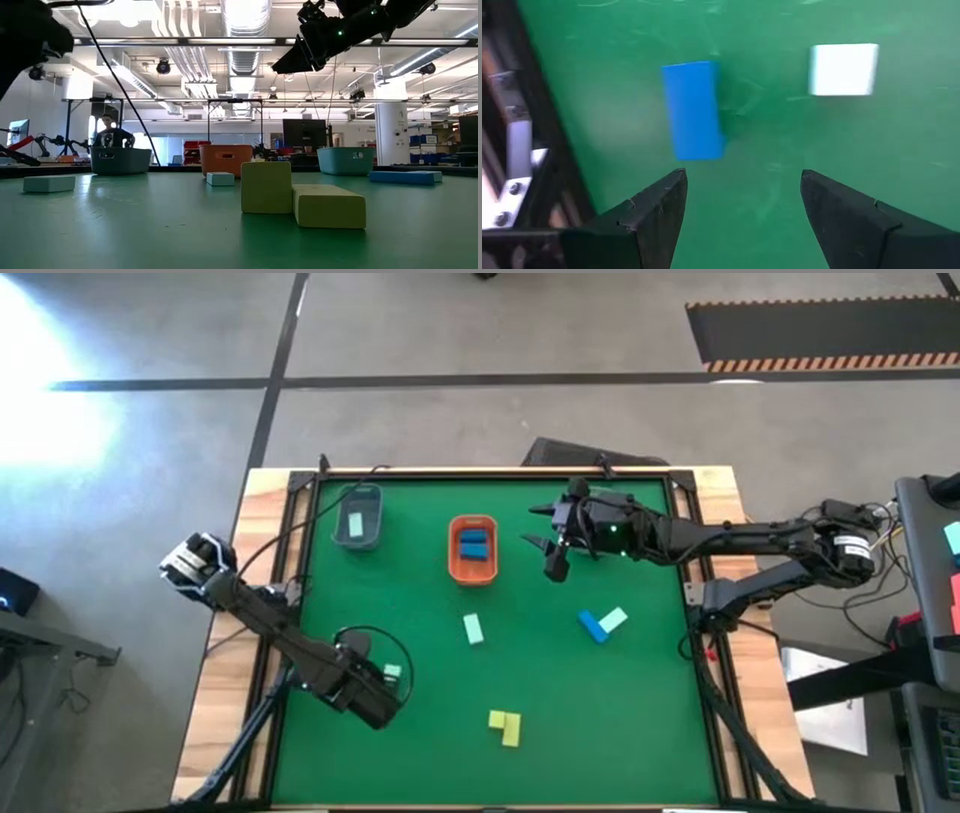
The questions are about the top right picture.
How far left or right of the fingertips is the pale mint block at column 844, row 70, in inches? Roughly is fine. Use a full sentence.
For the fingers to line up with the pale mint block at column 844, row 70, the hand should shift 2 inches to the right.
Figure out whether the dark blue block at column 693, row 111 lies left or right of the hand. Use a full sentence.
To bring the tool in line with the dark blue block at column 693, row 111, nudge it left.
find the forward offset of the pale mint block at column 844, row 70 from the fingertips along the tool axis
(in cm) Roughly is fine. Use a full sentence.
The forward offset of the pale mint block at column 844, row 70 from the gripper's fingertips along the tool axis is 5 centimetres.
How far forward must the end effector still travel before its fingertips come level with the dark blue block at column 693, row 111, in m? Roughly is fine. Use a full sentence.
The forward distance from the fingertips along the gripper's pointing direction to the dark blue block at column 693, row 111 is 0.04 metres.
